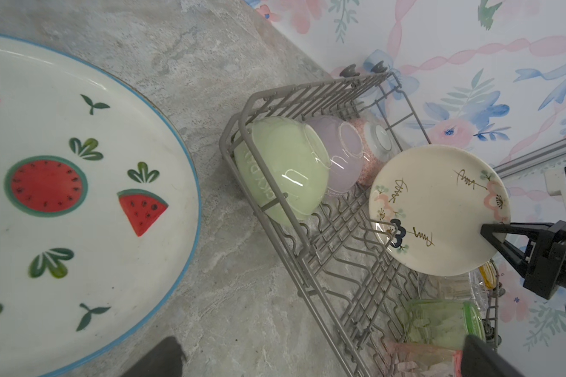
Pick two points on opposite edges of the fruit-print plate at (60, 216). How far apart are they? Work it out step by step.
Real span: about 19.8 cm
Edges: (60, 53), (60, 372)
Span in pixels = 372 - 53 = 319 px
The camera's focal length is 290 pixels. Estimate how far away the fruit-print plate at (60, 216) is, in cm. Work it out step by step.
Distance = focal length * real span / span in pixels = 290 * 19.8 / 319 = 18.0 cm
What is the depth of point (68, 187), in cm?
19.2
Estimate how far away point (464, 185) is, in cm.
40.6
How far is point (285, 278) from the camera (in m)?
0.32
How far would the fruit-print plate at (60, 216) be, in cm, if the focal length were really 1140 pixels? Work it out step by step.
Distance = focal length * real span / span in pixels = 1140 * 19.8 / 319 = 70.8 cm
